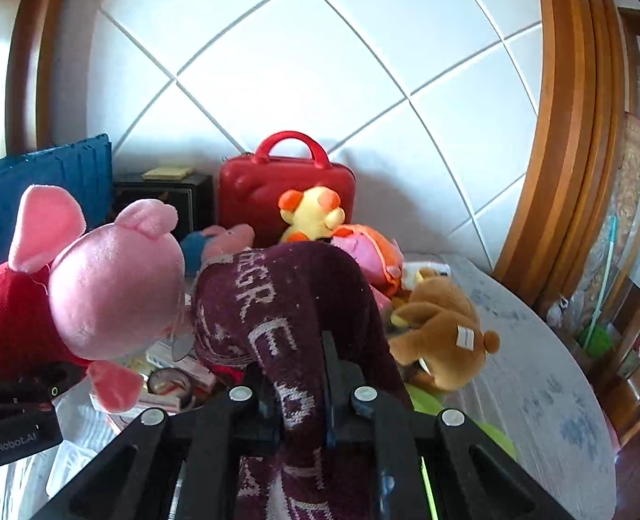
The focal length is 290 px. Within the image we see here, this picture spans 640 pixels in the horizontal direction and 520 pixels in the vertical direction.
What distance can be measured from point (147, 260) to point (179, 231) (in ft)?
1.870

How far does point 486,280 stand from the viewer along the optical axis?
761 millimetres

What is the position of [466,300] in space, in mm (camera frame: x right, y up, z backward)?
(196, -53, -343)

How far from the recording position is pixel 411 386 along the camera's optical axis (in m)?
0.293

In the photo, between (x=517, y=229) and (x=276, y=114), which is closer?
(x=276, y=114)

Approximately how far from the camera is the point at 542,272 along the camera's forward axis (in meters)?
0.794

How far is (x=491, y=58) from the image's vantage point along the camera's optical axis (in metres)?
0.582

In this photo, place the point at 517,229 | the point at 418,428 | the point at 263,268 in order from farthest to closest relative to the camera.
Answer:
the point at 517,229 → the point at 263,268 → the point at 418,428

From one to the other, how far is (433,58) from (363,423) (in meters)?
0.847

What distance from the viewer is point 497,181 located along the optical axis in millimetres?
786

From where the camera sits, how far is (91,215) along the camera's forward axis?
0.461 m

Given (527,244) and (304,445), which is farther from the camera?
(527,244)

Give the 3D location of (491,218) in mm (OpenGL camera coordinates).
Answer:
(594, 143, -852)

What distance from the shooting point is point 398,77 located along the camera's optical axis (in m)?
0.621

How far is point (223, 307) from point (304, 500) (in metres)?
0.076

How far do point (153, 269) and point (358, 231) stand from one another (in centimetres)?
36.1

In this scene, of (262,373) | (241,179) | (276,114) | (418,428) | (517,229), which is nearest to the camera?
(418,428)

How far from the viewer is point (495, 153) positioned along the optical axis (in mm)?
739

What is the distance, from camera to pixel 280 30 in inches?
21.10

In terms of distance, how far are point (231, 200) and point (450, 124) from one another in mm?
632

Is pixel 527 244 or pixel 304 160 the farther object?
pixel 527 244

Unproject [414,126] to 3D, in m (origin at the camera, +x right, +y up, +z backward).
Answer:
(0.262, 0.362, -0.691)

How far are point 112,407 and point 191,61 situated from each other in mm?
754
